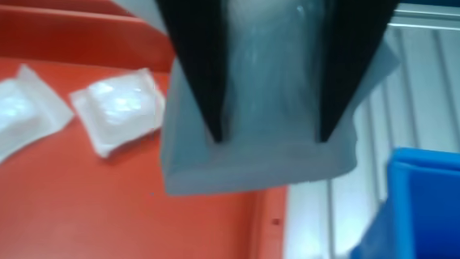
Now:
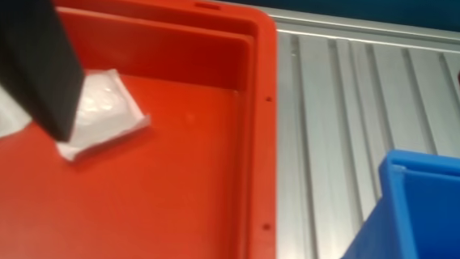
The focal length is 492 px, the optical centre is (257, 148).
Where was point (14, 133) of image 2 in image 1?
[54, 133]
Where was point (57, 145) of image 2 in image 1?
[93, 143]
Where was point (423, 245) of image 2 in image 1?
[436, 236]
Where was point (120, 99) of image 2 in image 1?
[149, 98]
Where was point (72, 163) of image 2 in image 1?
[106, 160]
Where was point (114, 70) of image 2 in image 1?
[146, 69]
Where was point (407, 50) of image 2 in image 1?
[439, 33]
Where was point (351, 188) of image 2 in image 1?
[371, 177]
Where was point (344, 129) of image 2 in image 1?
[366, 118]
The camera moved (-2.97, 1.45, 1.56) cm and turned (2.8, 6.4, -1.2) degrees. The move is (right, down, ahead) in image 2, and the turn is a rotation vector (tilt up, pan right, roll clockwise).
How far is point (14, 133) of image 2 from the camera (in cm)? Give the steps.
Match in image 1: (54, 133)
Lens distortion: small
Corrected for the turn = (54, 133) rotated by (-2.8, -6.4, 1.2) degrees = (-13, 152)
Disparity in x = -13 − 14 = -27 px
Pixels from centre = -13 − 257 = -270 px
Depth = (focal length × move right − pixels from centre × move ahead) ÷ disparity = (492 × (-2.97) − (-270) × 1.56) ÷ (-27) = (-1461.24 − (-421.2)) ÷ (-27) = -1040.04 ÷ (-27) = 38.5 cm
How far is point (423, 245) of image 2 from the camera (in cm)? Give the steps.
Match in image 1: (436, 236)
Lens distortion: small
Corrected for the turn = (436, 236) rotated by (-2.8, -6.4, 1.2) degrees = (375, 261)
Disparity in x = 375 − 423 = -48 px
Pixels from centre = 375 − 257 = 118 px
Depth = (focal length × move right − pixels from centre × move ahead) ÷ disparity = (492 × (-2.97) − 118 × 1.56) ÷ (-48) = (-1461.24 − 184.08) ÷ (-48) = -1645.32 ÷ (-48) = 34.3 cm
